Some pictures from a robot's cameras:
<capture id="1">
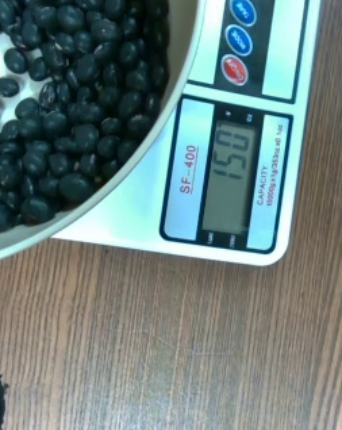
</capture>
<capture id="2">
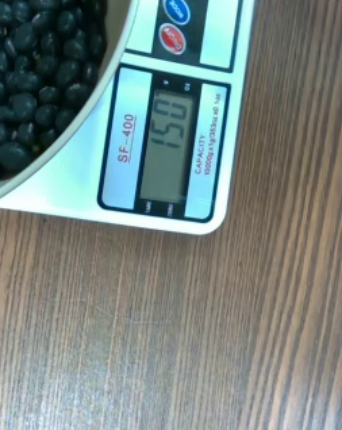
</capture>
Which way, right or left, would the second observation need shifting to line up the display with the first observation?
Right.
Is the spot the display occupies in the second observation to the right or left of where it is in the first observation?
Left.
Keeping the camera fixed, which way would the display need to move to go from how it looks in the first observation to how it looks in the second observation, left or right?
Left.
